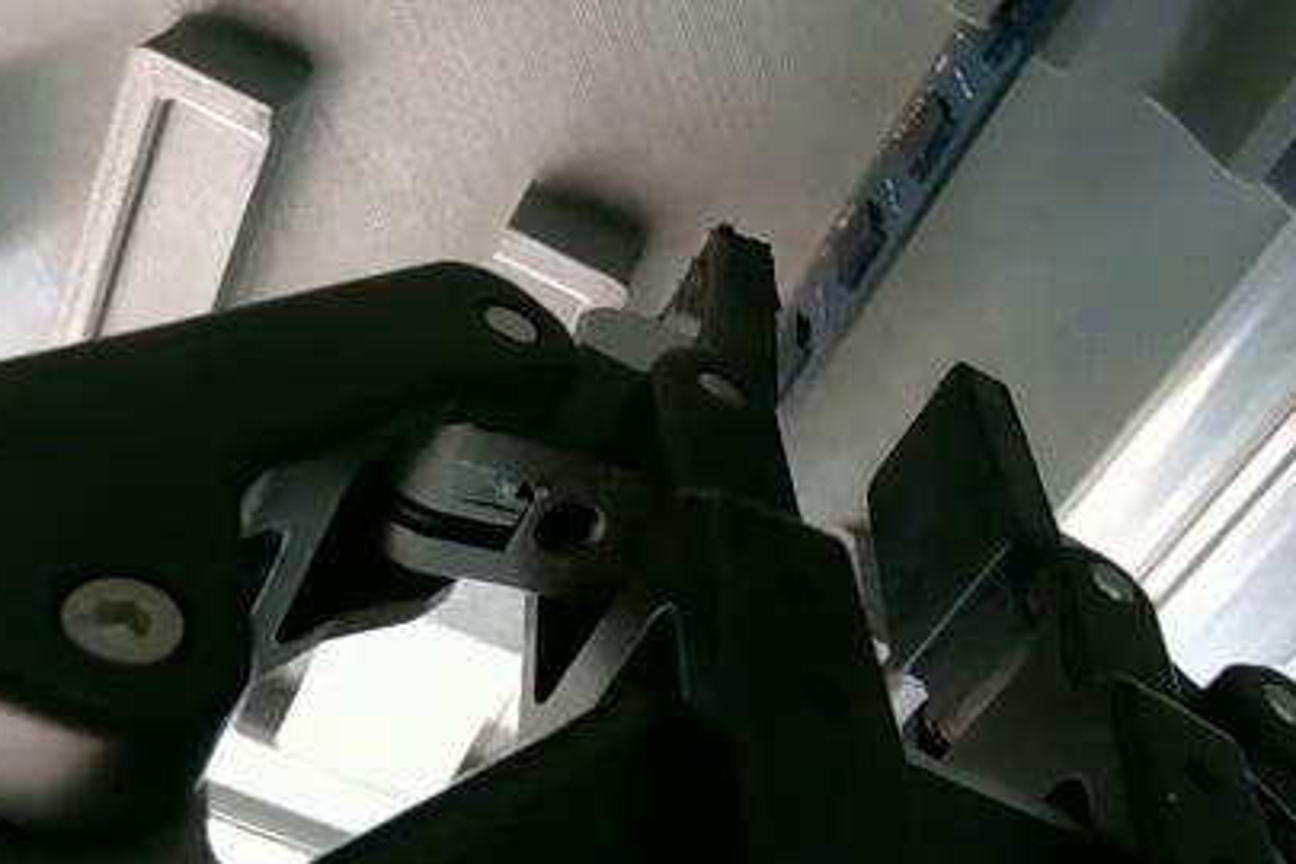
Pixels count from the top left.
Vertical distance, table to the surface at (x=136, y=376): 8.4 cm
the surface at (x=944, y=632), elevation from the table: 5.8 cm
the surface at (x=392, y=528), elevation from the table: 7.4 cm
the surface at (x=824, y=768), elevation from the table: 10.4 cm
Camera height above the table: 16.0 cm
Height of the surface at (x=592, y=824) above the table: 10.9 cm
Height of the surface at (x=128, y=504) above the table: 9.6 cm
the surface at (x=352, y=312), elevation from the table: 6.5 cm
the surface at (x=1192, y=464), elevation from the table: 0.0 cm
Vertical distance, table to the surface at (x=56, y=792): 11.3 cm
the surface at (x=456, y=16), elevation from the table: 0.0 cm
